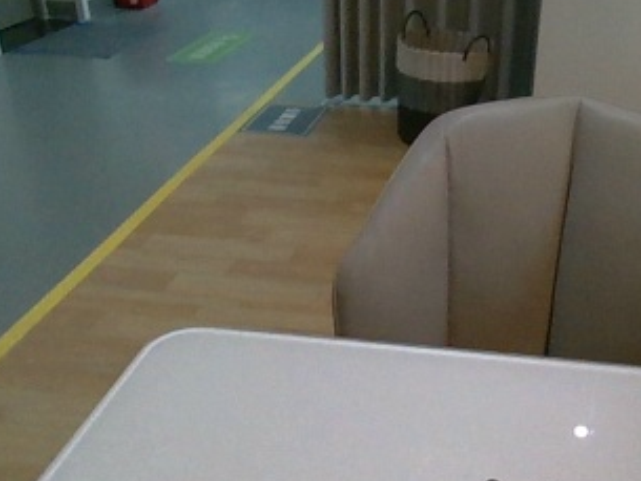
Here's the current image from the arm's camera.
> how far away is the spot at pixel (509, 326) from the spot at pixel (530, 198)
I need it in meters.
0.155 metres
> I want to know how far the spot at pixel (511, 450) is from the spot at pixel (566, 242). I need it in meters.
0.328 metres
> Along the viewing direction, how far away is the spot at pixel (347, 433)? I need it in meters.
0.677 metres
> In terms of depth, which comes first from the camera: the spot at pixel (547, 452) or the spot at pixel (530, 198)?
The spot at pixel (547, 452)
